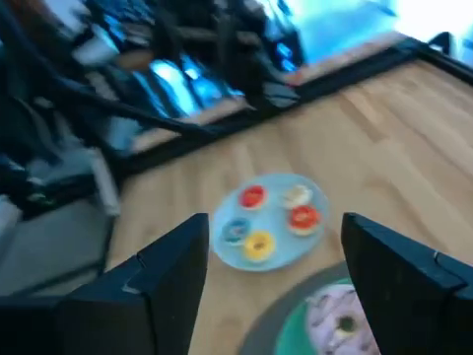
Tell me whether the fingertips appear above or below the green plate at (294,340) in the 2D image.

above

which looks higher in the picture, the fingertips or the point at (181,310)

the fingertips

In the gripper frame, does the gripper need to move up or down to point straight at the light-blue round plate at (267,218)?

down

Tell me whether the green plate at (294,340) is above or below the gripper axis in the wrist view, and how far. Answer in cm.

23.4 down

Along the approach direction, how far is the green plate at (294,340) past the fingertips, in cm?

16.9

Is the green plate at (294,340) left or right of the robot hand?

right

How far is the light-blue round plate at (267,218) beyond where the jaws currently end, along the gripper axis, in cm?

35.6

